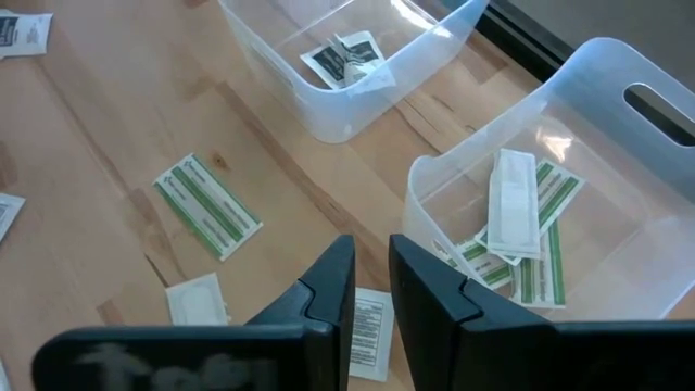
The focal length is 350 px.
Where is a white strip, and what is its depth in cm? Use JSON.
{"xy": [197, 302], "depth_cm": 24.4}
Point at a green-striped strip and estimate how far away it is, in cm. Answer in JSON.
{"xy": [209, 204], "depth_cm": 27.1}
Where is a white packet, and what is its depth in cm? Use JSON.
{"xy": [25, 28], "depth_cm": 33.3}
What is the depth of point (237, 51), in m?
0.33
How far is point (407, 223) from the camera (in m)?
0.25
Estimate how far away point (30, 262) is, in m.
0.25
